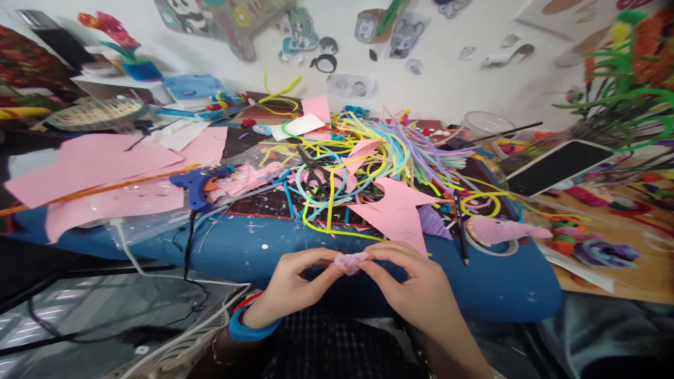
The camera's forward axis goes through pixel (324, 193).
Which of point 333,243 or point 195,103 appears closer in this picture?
point 333,243

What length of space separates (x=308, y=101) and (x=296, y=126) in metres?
0.11

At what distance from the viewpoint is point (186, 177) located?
0.957ft

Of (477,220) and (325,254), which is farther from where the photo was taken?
(477,220)

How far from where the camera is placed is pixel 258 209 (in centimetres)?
29.9

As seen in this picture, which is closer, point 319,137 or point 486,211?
point 486,211

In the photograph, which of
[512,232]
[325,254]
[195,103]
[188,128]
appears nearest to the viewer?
[325,254]

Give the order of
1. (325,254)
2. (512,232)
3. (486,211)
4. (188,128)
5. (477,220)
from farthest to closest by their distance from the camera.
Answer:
(188,128)
(486,211)
(477,220)
(512,232)
(325,254)

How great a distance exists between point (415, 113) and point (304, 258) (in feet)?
2.23

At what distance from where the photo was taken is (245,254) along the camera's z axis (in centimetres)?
26.5

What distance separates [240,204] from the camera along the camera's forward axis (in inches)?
12.02

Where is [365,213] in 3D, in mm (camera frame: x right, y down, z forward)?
(71, 46, 285)

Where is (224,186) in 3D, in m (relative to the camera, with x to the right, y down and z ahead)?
(-0.188, -0.018, 0.313)

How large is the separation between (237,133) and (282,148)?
0.461 feet

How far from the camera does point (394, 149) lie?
372mm

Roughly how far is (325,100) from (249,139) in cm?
24.6

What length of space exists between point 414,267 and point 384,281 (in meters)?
0.04

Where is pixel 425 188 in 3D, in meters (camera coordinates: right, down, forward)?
(0.217, -0.014, 0.357)

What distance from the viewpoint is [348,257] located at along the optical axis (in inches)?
7.18

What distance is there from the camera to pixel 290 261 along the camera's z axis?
0.18m

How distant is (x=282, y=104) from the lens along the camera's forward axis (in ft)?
1.77

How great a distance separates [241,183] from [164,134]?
0.28 meters

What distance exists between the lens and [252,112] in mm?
509
